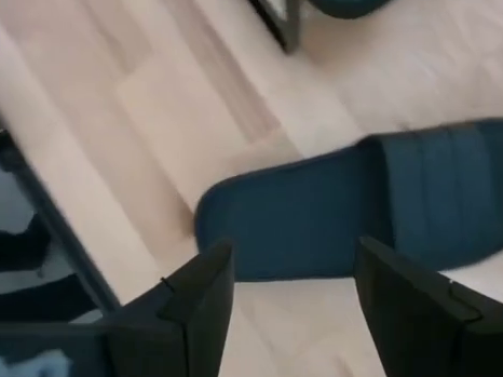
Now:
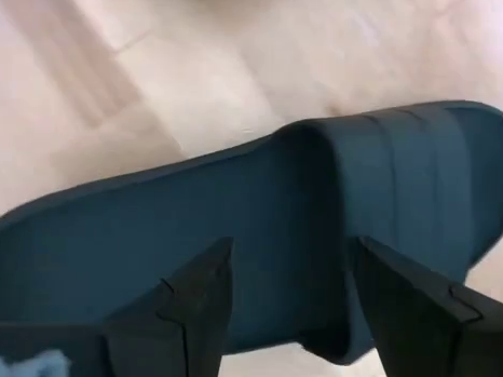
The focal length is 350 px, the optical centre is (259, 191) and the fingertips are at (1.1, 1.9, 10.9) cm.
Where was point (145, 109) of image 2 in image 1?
[280, 131]
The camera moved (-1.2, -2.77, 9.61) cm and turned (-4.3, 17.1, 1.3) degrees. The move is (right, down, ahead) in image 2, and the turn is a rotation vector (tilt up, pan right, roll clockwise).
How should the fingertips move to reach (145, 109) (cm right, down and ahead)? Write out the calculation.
Same point in image 1: (280, 131)
Lens distortion: small
With the camera's turn undone = (280, 131) rotated by (4.3, -17.1, -1.3) degrees = (172, 102)
Parallax in x = 172 − 145 = 27 px
Pixels from centre = 172 − 259 = -87 px
Depth = (focal length × move right − pixels from centre × move ahead) / parallax = (350 × (-1.2) − (-87) × 9.61) / 27 = (-420 − (-836.07)) / 27 = 416.07 / 27 = 15.4 cm
Right of the camera = (x − centre x) × depth / focal length = (145 − 259) × 15.4 / 350 = -5.0 cm
Down from the camera = (y − centre y) × depth / focal length = (109 − 191) × 15.4 / 350 = -3.6 cm
From the fingertips = (right, down, depth) − fingertips = (-5.0, -3.6, 15.4) − (1.1, 1.9, 10.9) = (-6.1, -5.5, 4.5) cm
Between the fingers? no
